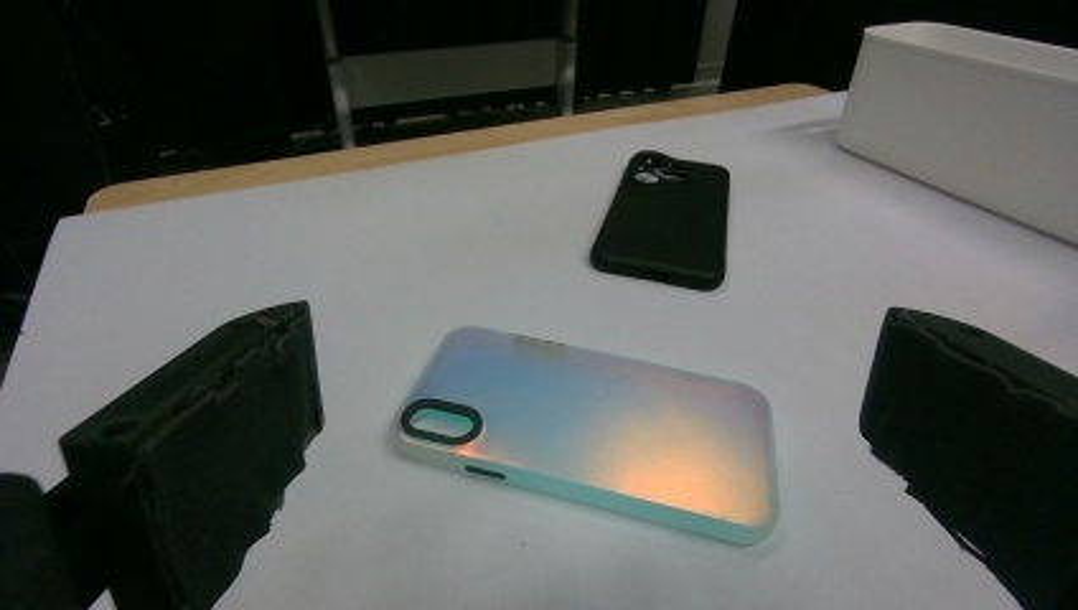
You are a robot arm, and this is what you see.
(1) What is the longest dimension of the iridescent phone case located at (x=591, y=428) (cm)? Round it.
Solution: 15 centimeters.
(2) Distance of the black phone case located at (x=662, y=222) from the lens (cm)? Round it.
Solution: 35 centimeters.
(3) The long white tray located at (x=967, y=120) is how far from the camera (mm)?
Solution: 391 millimeters.
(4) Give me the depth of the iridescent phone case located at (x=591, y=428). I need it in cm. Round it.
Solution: 22 centimeters.
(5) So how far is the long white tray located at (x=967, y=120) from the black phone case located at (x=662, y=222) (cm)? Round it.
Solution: 24 centimeters.
